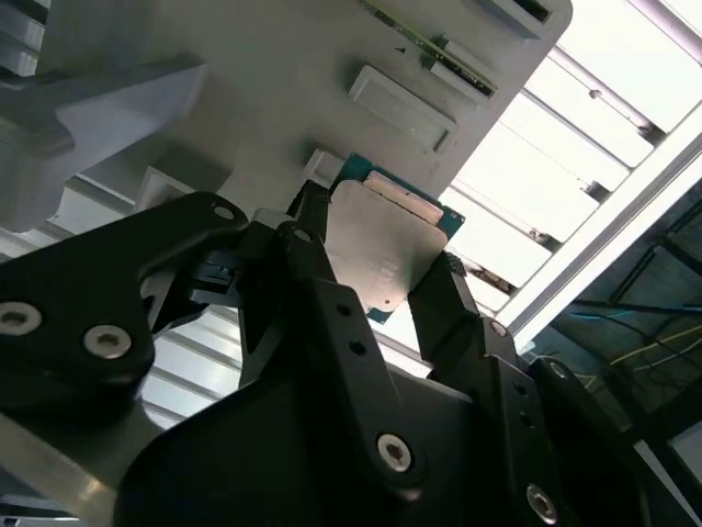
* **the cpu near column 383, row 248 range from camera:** 150 mm
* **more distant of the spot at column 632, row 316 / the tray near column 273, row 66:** the spot at column 632, row 316
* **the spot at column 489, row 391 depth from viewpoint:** 93 mm
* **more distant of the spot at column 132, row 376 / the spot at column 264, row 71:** the spot at column 264, row 71
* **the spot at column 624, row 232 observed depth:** 262 mm
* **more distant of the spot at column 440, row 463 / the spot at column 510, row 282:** the spot at column 510, row 282
